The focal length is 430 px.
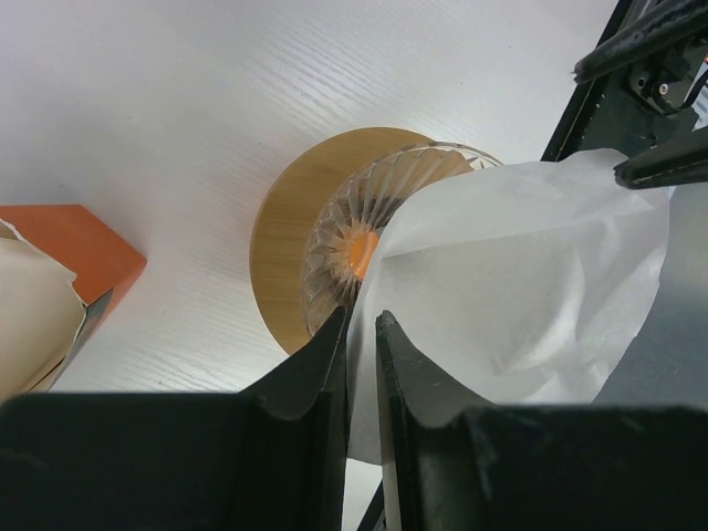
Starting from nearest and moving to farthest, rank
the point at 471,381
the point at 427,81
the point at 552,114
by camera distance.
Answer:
the point at 471,381 < the point at 427,81 < the point at 552,114

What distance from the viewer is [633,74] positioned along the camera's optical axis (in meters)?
0.388

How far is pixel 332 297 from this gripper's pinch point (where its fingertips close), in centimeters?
4.1

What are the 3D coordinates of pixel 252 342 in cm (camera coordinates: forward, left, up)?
(32.6, 8.1, -5.8)

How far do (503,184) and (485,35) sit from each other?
248mm

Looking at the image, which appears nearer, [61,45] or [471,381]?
[471,381]

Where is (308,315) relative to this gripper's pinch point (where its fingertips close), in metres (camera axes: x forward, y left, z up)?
(0.042, 0.024, -0.003)

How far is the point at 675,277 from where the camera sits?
0.454 meters

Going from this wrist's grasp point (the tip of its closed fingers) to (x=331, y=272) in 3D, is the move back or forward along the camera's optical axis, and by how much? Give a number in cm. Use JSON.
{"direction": "forward", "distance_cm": 3.8}

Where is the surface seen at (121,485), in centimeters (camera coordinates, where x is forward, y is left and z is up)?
(3.0, 1.7, -1.5)

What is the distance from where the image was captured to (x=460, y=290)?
16.2 cm

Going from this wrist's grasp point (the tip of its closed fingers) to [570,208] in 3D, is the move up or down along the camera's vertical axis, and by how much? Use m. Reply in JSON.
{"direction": "up", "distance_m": 0.040}

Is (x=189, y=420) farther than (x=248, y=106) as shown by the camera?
No

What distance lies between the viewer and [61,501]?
0.097 ft

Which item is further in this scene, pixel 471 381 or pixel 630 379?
pixel 630 379

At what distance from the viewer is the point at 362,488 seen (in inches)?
14.88

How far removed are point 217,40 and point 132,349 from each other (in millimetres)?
219

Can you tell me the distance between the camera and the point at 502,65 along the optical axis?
354mm

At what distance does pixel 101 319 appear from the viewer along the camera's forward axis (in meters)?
0.221

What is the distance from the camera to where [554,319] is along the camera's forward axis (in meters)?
0.160

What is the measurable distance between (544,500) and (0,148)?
336 mm

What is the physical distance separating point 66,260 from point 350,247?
0.405ft

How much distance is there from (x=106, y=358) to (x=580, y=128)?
0.429 metres

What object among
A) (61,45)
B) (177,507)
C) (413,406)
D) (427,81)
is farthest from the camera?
(427,81)

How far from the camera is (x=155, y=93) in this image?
0.279 metres

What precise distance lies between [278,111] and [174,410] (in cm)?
30.0

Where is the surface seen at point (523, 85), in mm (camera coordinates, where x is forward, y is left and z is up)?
(363, -139, 153)
